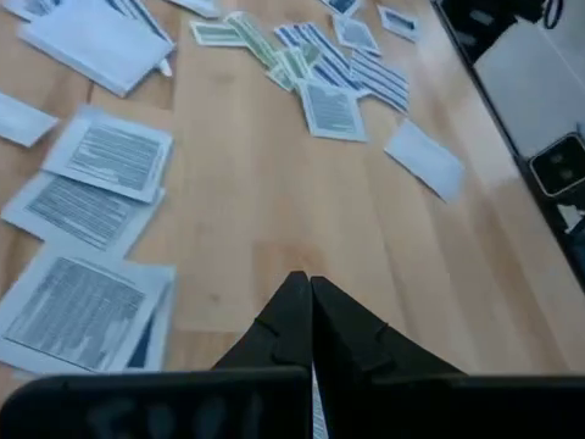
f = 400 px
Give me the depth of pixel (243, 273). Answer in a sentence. The estimated depth of pixel (243, 273) from the camera is 188 mm.
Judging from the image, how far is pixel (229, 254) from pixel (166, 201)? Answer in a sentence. A string stretched from pixel (229, 254) to pixel (166, 201) would measure 40 mm.
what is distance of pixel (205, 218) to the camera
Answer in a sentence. Along the camera's viewing axis, pixel (205, 218) is 196 mm out.
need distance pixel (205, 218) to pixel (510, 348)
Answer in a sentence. A straight line from pixel (205, 218) to pixel (510, 348) would be 197 mm long.
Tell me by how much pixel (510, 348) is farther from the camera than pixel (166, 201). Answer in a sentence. Pixel (510, 348) sits deeper in the scene than pixel (166, 201), by 50 mm.
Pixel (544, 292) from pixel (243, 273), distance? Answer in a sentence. A string stretched from pixel (544, 292) to pixel (243, 273) would measure 228 mm.
